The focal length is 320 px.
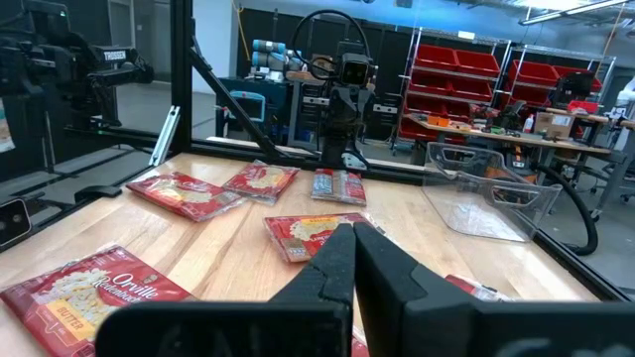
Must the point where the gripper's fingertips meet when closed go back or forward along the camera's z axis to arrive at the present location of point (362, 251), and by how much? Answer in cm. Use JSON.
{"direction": "back", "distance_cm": 2.4}

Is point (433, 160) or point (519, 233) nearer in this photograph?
point (519, 233)

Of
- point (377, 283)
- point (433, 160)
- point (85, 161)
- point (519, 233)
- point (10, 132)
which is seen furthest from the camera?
point (85, 161)

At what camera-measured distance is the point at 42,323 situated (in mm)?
257

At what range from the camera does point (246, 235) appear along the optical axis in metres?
0.445

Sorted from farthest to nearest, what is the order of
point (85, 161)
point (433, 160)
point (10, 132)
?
1. point (85, 161)
2. point (10, 132)
3. point (433, 160)

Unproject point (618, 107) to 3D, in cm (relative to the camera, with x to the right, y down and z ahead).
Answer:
(258.1, -62.5, 274.8)

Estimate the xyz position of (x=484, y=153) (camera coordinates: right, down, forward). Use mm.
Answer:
(366, -59, 710)

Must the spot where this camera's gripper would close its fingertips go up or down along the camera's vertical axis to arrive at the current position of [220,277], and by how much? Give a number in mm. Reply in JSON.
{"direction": "down", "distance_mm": 89}

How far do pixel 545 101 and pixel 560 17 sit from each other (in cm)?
131.2

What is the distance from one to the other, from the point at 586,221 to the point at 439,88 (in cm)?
198.8

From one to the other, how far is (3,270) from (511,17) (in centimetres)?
520.7

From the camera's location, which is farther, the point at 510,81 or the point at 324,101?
the point at 510,81

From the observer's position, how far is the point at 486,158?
2.334 feet

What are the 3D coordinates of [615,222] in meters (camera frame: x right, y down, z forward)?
(2.820, 0.406, 3.031)

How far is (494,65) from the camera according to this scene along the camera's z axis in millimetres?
3634

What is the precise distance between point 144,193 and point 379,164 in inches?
20.28

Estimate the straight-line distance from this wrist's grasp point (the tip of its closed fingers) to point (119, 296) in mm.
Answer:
281

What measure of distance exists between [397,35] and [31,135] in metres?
3.911

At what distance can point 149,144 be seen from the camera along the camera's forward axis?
745 millimetres

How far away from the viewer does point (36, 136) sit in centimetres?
250.8

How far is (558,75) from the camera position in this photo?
366.4 centimetres

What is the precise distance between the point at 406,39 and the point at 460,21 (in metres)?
0.810

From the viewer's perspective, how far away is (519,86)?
3727 mm

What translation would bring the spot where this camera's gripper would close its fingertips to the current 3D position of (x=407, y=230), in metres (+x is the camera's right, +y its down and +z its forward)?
(0.132, 0.064, 0.414)

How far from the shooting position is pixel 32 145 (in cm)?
256.1

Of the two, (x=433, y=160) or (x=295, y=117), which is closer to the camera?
(x=433, y=160)
